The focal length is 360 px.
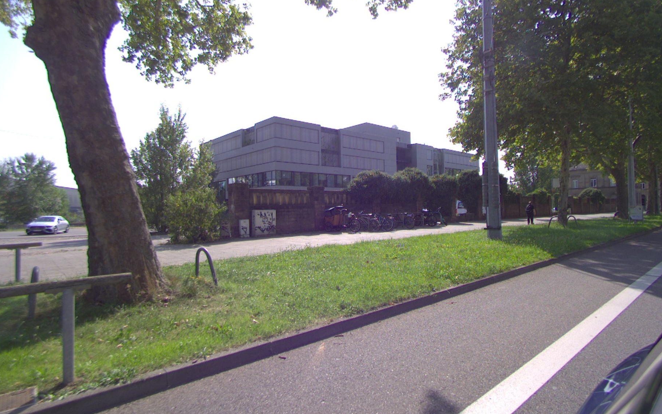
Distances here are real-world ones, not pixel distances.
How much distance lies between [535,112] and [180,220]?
52.7 ft

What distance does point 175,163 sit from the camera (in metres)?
26.8

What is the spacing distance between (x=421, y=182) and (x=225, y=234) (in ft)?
48.6

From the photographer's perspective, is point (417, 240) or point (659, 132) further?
point (659, 132)

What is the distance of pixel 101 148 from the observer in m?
4.90

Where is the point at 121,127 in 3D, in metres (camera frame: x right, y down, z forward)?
(-3.09, -1.13, 5.27)

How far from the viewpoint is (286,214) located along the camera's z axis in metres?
18.3

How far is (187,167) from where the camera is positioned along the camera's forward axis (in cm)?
2773

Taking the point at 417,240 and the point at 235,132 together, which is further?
the point at 235,132

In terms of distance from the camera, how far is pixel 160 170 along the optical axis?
980 inches

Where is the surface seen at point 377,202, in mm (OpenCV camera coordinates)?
(2969, -261, 22941)

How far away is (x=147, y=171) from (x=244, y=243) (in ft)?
50.4

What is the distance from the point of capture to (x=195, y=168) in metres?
27.5

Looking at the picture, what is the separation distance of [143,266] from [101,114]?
451 cm

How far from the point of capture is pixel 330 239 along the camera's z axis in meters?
14.2

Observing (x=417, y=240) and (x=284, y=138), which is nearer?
(x=417, y=240)

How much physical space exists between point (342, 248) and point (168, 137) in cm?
2100

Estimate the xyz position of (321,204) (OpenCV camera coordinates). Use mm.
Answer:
(-507, -137, 19762)

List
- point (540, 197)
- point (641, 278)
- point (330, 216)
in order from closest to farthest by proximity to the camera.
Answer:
point (641, 278), point (330, 216), point (540, 197)

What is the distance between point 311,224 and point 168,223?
24.2 feet

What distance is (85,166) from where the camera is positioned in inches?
191

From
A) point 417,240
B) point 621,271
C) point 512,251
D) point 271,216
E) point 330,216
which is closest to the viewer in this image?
point 621,271

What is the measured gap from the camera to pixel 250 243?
1337 centimetres
